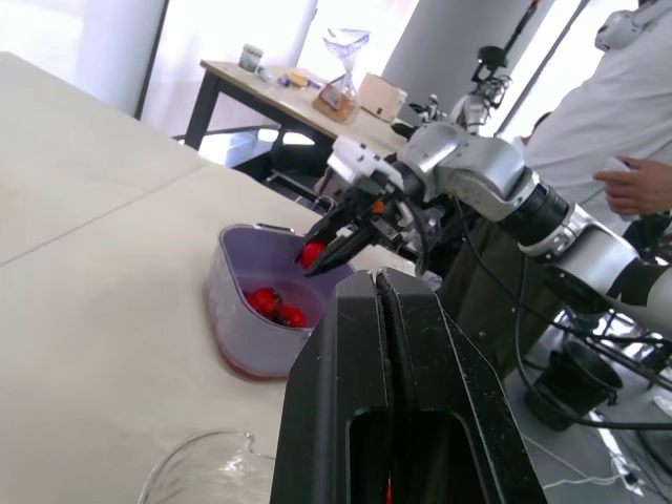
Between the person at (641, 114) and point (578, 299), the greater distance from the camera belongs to the person at (641, 114).
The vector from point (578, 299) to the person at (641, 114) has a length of 30 in.
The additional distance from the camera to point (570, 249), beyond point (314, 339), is 12 in.
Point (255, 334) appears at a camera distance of 13 in.
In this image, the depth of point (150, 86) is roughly 47 in.
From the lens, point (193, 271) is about 17 in away.
